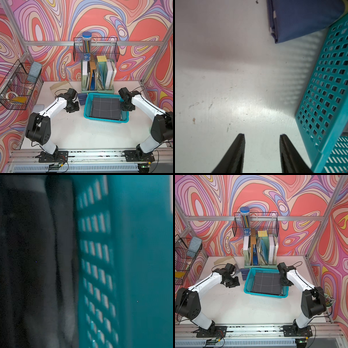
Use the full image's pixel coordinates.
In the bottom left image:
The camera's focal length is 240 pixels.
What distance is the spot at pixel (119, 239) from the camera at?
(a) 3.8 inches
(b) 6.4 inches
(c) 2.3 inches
c
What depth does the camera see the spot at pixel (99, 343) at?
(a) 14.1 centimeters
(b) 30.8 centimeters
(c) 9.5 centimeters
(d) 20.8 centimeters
a
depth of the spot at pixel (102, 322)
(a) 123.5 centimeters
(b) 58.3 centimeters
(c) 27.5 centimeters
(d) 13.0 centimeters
d
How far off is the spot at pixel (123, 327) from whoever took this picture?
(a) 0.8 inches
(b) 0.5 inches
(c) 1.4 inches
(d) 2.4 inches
d
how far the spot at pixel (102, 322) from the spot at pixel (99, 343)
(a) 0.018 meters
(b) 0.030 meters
a
